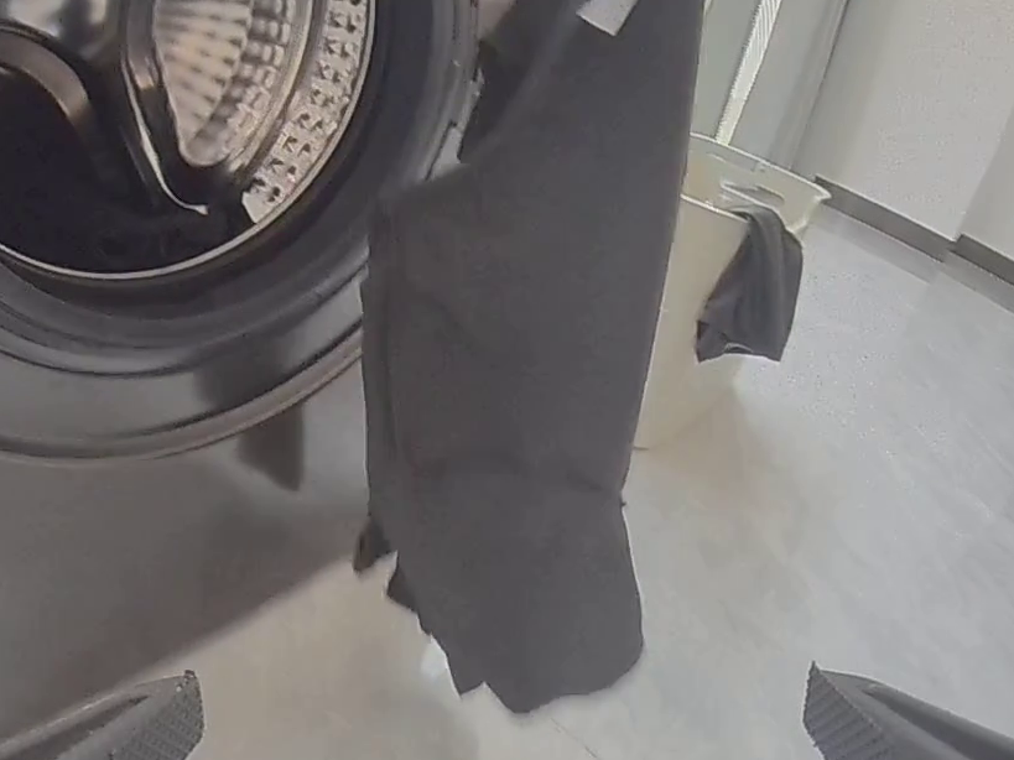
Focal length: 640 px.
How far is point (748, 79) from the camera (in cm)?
199.9
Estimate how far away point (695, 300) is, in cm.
69.3
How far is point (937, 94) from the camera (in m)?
1.912
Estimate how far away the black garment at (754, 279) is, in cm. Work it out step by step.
Actual size ≈ 16.4 cm
Edge pixels: (738, 353), (770, 208)
Size in pixels = √((770 - 738)² + (353 - 208)²) = 148 px
Distance = focal length · actual size / size in pixels = 640 · 16.4 / 148 = 70.9 cm
